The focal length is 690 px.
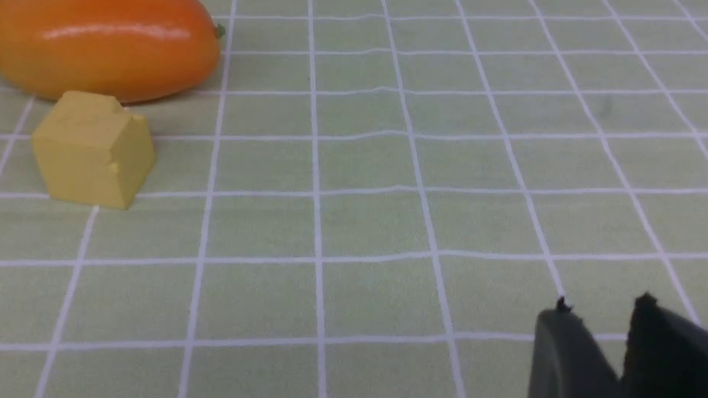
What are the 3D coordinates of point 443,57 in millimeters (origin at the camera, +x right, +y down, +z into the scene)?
(50, -80, 391)

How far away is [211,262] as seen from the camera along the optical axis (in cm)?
27.4

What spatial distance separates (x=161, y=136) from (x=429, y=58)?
0.156m

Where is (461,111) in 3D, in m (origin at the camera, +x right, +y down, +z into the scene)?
(0.055, -0.045, 0.355)

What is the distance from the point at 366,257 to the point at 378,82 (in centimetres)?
12.6

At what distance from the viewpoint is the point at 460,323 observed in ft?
0.848

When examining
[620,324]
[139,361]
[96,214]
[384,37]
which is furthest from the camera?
[384,37]

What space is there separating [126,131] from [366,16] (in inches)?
7.52

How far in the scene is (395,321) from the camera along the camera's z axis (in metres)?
0.258

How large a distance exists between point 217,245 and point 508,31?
0.231m

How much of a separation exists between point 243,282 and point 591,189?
6.36 inches

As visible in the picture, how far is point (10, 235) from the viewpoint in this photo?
0.280 meters

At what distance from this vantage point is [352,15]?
420 millimetres

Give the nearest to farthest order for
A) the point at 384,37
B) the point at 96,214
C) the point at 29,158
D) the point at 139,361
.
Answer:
the point at 139,361 → the point at 96,214 → the point at 29,158 → the point at 384,37

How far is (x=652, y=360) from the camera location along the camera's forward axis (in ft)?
0.330

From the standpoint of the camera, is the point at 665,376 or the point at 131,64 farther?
the point at 131,64

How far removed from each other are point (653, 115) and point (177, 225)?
0.244 meters

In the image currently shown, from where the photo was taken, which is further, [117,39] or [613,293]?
[117,39]

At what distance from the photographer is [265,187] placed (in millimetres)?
307

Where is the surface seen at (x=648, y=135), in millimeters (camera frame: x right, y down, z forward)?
(145, -31, 346)

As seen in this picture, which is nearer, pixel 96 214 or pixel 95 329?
pixel 95 329

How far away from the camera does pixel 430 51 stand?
394 millimetres

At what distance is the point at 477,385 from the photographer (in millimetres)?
240
